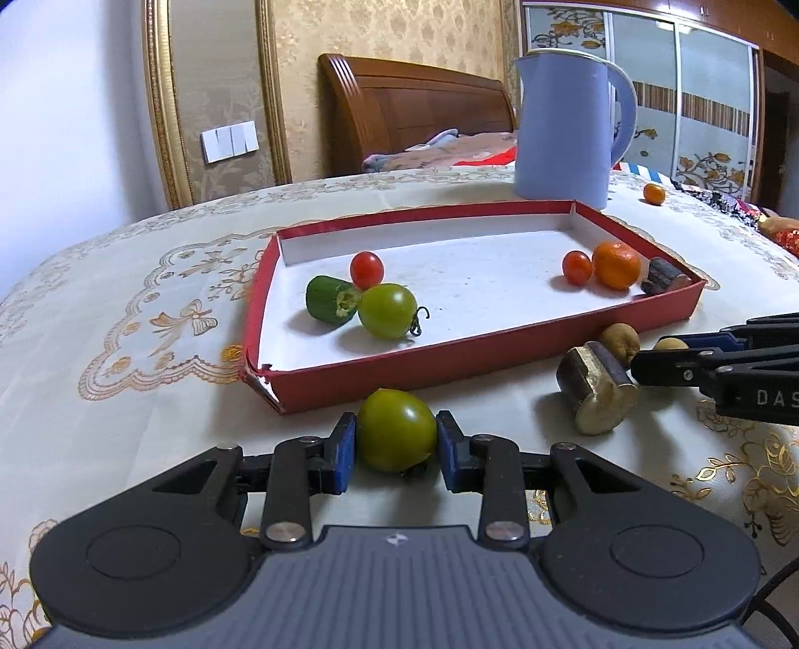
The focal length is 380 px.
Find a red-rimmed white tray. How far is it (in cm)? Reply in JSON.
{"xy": [484, 266], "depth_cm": 30.3}
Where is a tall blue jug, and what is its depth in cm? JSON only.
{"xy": [567, 150], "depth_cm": 42.4}
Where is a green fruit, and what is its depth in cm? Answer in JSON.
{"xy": [395, 438], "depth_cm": 13.3}
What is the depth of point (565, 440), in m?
0.157
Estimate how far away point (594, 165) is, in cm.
42.9
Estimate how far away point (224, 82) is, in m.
0.756
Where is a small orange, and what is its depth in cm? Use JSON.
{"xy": [617, 264], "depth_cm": 25.5}
